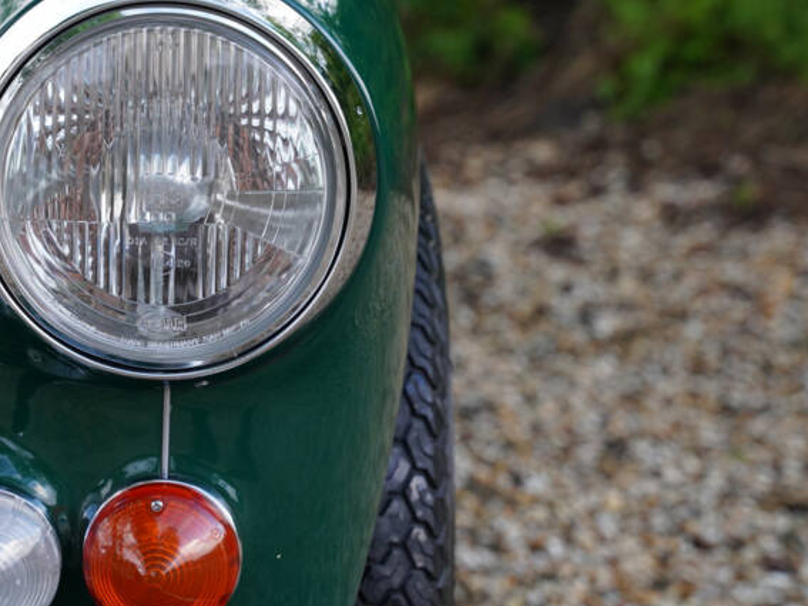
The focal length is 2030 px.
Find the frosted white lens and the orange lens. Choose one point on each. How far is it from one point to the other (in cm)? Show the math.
Frosted white lens: at (161, 190), depth ~ 98.3 cm
Orange lens: at (161, 558), depth ~ 98.2 cm
Gap in the image plane ~ 17.8 cm
Depth gap = 98.3 - 98.2 = 0.1 cm
Distance = sqrt(gap in the image plane**2 + depth gap**2) = sqrt(17.8**2 + 0.1**2) = 17.8 cm
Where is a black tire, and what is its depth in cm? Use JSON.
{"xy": [406, 539], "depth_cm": 115.7}
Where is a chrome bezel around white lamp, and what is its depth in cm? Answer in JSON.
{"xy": [203, 9], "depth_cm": 97.3}
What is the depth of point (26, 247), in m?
0.98
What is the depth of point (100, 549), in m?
0.99
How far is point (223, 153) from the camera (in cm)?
98.4
